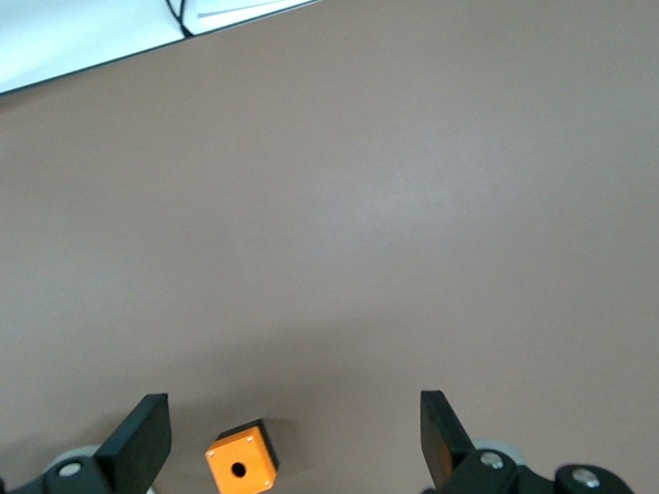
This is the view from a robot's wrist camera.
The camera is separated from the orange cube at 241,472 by 59.6 centimeters.
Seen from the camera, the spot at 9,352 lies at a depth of 68.4 centimeters.
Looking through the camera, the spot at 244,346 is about 65.6 centimeters away.
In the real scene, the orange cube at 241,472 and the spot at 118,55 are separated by 66.3 centimeters, point to point.
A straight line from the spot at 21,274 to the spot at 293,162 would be 48.0 centimeters long.
